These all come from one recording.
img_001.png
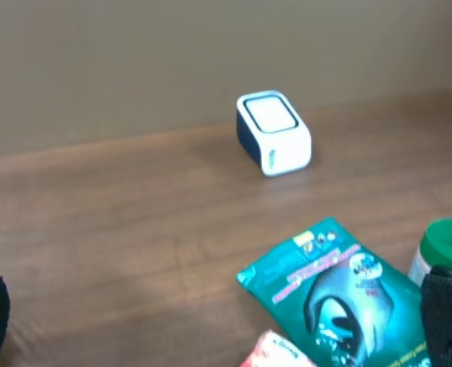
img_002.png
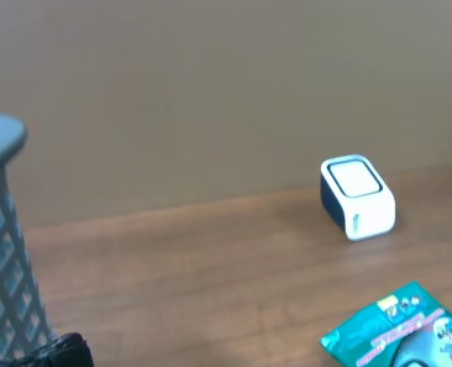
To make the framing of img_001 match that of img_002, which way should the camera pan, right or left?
left
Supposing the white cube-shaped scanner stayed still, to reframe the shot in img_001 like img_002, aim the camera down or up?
up
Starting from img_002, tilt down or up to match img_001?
down
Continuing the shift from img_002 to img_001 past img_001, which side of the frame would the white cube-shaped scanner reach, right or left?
left
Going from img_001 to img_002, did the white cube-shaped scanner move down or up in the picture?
down
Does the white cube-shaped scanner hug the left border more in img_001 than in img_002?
yes
